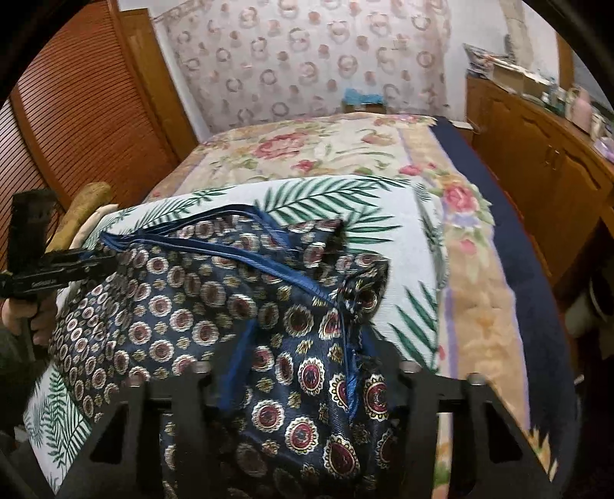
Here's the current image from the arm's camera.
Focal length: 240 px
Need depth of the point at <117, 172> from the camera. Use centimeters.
80.4 cm from the camera.
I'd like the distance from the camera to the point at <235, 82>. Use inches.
Depth: 61.7 in.
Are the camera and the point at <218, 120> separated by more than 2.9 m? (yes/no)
No
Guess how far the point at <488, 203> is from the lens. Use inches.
About 22.1 in.
